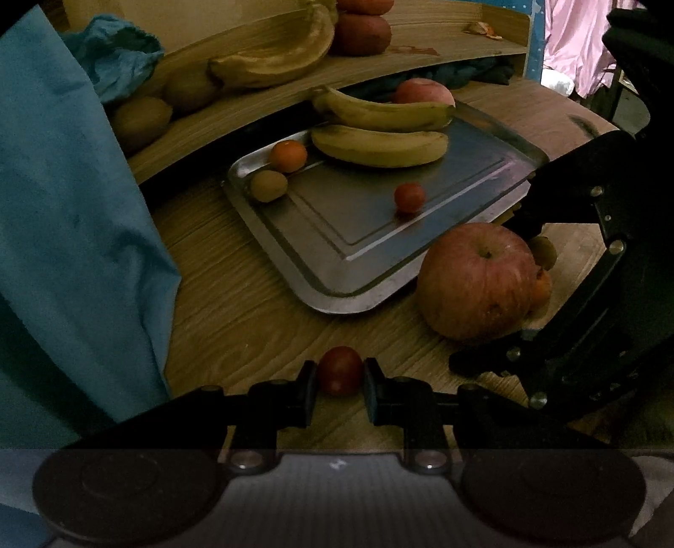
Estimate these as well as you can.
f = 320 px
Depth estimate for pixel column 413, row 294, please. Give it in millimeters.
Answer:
Somewhere near 191 millimeters.
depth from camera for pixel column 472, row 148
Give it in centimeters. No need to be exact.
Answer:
Approximately 28 centimeters.
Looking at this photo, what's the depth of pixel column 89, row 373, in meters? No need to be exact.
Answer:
Its depth is about 0.09 meters.
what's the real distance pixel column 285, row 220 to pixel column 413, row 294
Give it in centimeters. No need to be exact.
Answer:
Approximately 11 centimeters.
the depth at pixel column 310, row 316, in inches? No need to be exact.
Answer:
I'd estimate 7 inches.
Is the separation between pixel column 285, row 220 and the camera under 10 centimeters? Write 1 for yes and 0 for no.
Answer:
0
